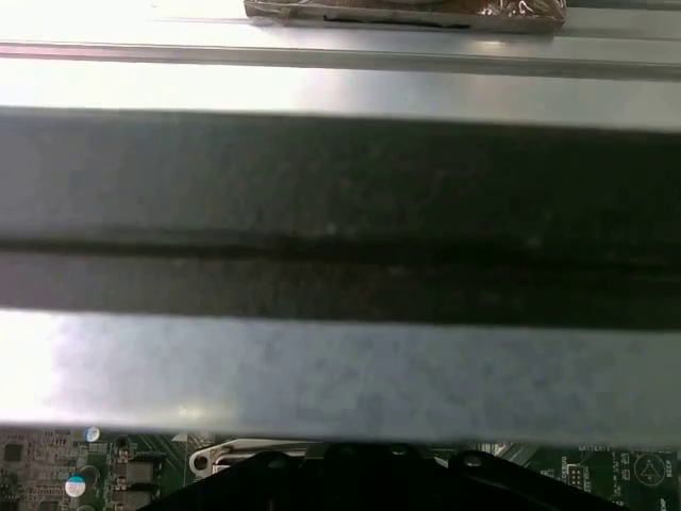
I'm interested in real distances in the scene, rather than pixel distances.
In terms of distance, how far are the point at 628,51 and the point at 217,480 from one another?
0.871ft

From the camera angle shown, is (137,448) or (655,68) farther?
(655,68)

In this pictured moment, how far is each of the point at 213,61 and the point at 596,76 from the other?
197 mm

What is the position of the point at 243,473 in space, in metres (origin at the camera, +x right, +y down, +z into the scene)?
(-0.025, 0.057, 0.113)

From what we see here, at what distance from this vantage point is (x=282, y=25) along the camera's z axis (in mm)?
213

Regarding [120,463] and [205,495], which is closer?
[205,495]

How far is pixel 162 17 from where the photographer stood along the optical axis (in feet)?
0.70

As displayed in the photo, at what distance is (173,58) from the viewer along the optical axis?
212 millimetres

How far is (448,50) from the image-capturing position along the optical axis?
0.21 meters

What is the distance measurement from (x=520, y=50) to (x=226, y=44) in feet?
0.49

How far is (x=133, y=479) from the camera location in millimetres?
159

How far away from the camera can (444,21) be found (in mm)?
210

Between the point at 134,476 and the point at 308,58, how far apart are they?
0.20 metres

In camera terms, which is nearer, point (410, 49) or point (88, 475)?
point (88, 475)

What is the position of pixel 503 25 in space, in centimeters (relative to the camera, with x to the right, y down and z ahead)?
(8.3, -11.8, 20.9)

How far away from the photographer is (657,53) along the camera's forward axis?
0.703 ft

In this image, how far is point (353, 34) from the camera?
8.40 inches
